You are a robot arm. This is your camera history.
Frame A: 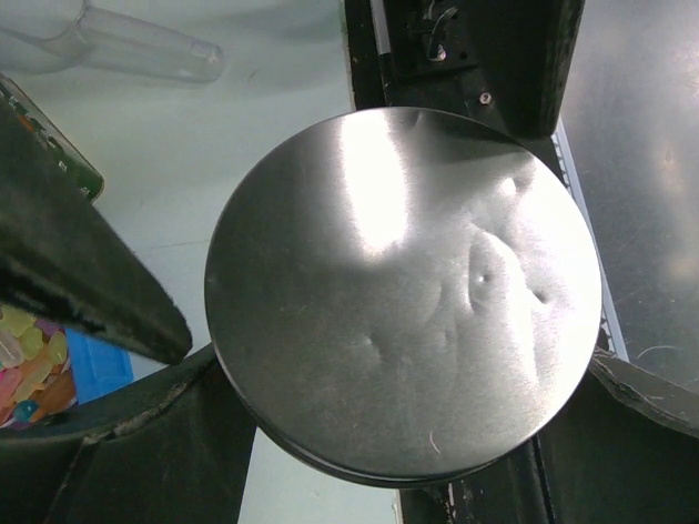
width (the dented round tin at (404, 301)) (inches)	3.1
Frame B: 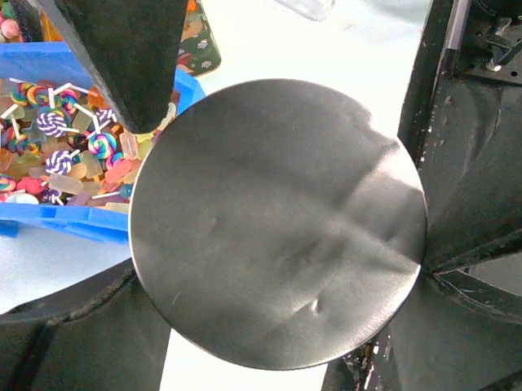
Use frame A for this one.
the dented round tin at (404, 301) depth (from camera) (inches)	3.7
